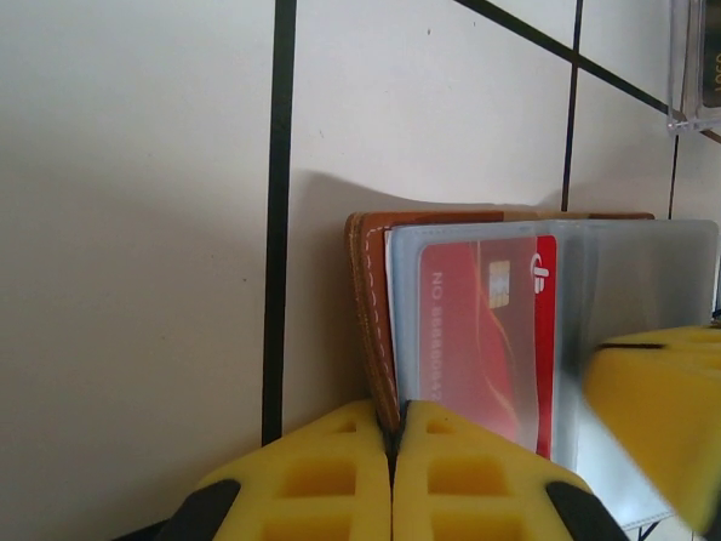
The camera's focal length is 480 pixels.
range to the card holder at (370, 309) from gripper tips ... 26 millimeters
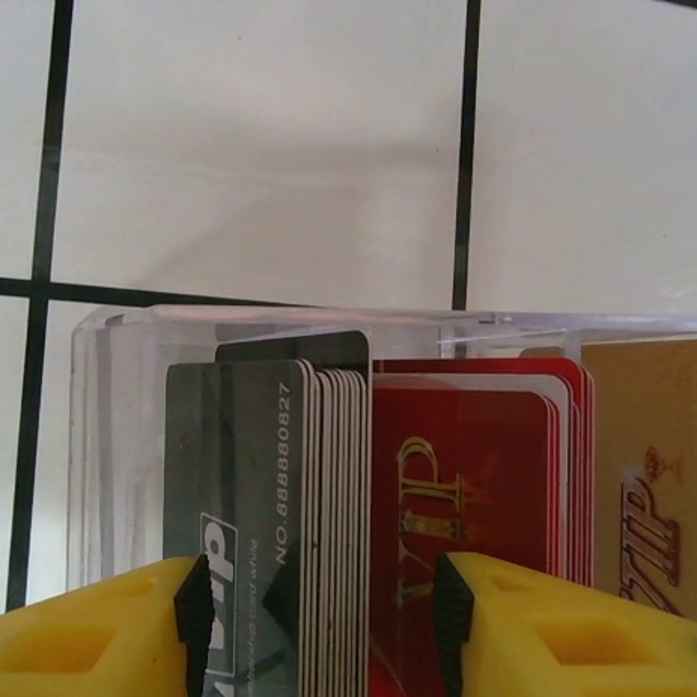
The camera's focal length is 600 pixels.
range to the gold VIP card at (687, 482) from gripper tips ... 59 millimeters
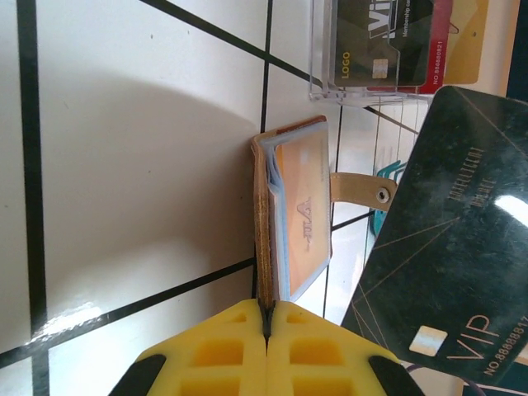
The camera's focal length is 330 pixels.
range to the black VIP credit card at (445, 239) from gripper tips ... 56 millimeters
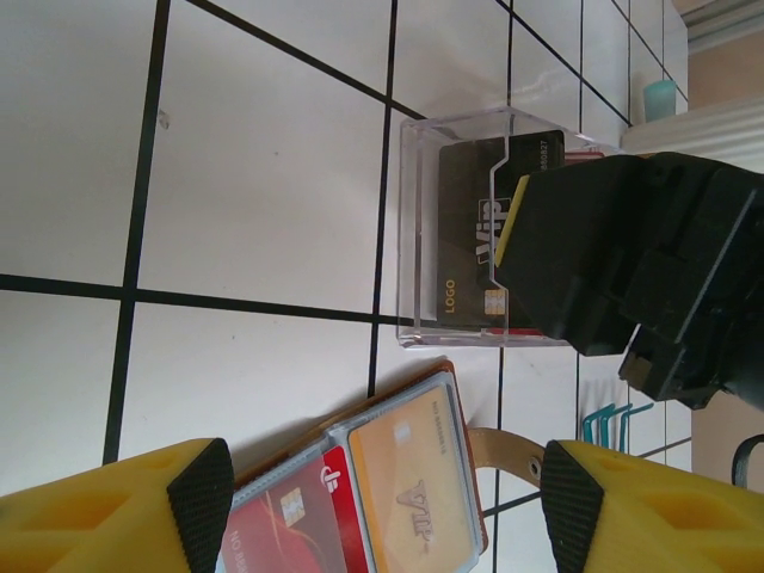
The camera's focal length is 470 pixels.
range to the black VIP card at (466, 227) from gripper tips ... 146 millimeters
